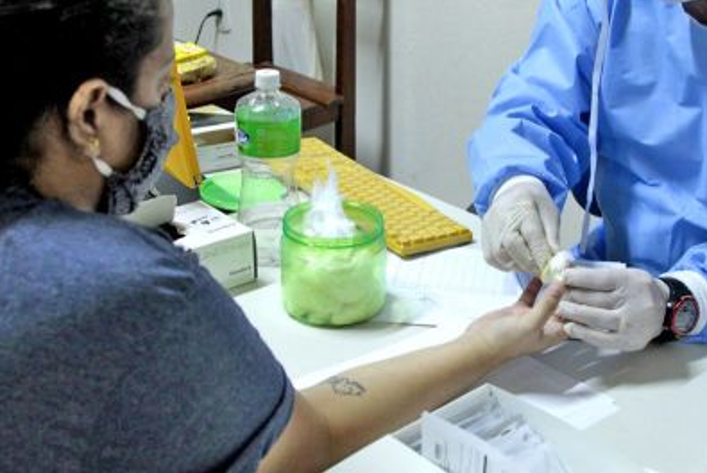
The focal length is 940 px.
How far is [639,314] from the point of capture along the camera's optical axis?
44.4 inches

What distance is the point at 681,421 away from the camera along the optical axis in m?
1.05

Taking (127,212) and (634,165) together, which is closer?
(127,212)

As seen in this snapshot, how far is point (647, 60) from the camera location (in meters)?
1.41

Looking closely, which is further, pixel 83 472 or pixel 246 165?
pixel 246 165

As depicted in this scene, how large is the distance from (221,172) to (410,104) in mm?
1129

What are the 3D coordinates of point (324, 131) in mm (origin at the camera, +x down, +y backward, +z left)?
(-314, -2804, 84)

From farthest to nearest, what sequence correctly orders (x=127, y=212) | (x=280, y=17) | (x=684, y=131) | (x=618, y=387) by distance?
1. (x=280, y=17)
2. (x=684, y=131)
3. (x=618, y=387)
4. (x=127, y=212)

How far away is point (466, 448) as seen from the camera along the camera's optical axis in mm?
901

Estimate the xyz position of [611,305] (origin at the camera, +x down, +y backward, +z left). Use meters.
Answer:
(0.08, -1.14, -0.32)

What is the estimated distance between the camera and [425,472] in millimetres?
891

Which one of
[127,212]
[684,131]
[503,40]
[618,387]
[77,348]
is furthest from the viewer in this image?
[503,40]

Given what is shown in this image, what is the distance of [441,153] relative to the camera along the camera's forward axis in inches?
102

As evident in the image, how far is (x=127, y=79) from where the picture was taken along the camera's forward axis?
80 cm

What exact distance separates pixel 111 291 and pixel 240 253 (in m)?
0.61

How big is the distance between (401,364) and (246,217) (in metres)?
0.51

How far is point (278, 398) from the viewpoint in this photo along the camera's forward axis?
0.81 metres

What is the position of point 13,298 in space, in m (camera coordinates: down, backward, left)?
(0.04, -0.70, 0.24)

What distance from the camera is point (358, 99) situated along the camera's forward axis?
2.80 meters

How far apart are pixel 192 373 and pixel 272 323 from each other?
1.65 feet

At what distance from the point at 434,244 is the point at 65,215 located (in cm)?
77

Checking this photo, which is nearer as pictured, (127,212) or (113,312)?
(113,312)

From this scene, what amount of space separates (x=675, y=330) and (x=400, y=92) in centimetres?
159
